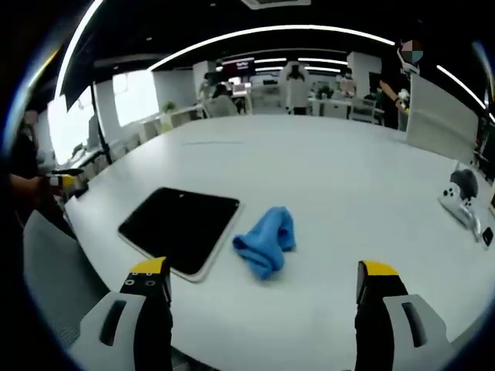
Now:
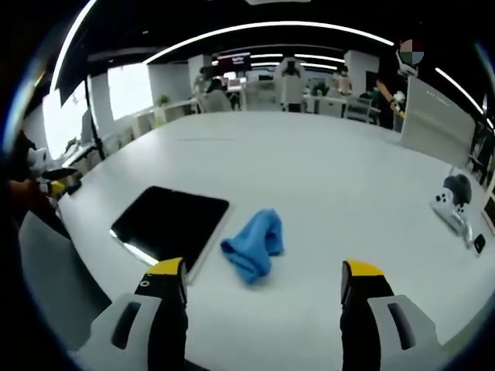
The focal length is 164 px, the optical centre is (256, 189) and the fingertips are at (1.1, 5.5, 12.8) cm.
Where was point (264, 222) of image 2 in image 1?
[276, 219]
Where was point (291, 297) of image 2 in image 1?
[304, 293]
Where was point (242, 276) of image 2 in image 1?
[255, 271]
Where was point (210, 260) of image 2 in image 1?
[222, 257]
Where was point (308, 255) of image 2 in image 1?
[320, 251]
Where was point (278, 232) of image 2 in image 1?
[289, 228]
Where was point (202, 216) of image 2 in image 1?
[212, 214]
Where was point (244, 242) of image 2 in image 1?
[256, 238]
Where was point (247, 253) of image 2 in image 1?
[260, 248]
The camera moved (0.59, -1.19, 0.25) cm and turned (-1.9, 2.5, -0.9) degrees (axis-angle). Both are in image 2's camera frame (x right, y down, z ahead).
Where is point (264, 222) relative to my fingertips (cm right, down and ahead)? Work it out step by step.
Match in image 1: (276, 219)
Lens distortion: small
Corrected for the turn = (276, 219) rotated by (1.9, -2.5, 0.9) degrees = (268, 214)
Shift in y = 214 - 222 = -8 px, too small to triangulate
Depth by eye ≈ 21.9 cm
Right of the camera ≈ 1.1 cm
Down from the camera ≈ 4.6 cm
Offset = (right, down, depth) - fingertips = (1.1, 4.6, 21.9) - (1.1, 5.5, 12.8) = (0.0, -0.9, 9.1) cm
Is that point where the fingertips would close? no
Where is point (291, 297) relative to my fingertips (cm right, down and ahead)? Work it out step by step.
Match in image 1: (304, 293)
Lens distortion: too large to triangulate
Depth by eye ≈ 15.4 cm
Right of the camera ≈ 4.0 cm
Down from the camera ≈ 12.4 cm
Offset = (right, down, depth) - fingertips = (4.0, 12.4, 15.4) - (1.1, 5.5, 12.8) = (2.9, 6.9, 2.6) cm
Is that point where the fingertips would close? no
